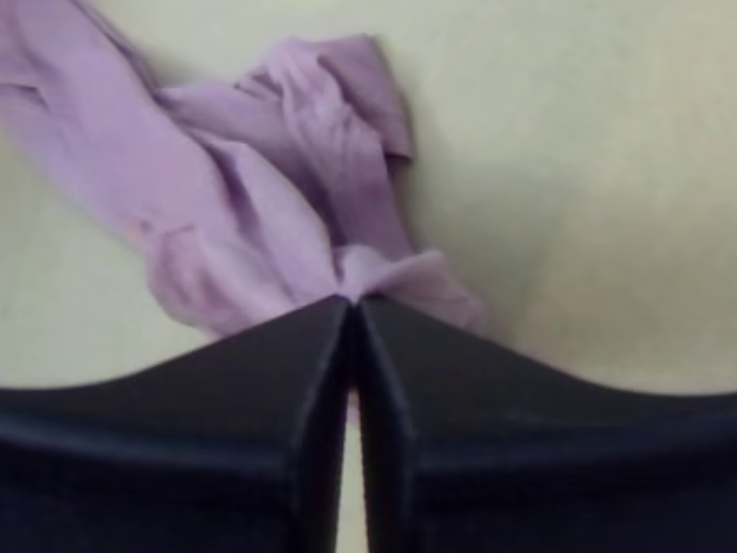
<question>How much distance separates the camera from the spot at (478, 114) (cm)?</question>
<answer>26.6 centimeters.</answer>
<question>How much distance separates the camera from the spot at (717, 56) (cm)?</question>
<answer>22.0 centimeters.</answer>
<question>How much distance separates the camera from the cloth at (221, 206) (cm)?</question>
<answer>28.6 centimeters.</answer>
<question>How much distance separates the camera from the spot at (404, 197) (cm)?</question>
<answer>27.4 centimeters.</answer>
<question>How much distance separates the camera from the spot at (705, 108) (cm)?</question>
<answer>22.2 centimeters.</answer>
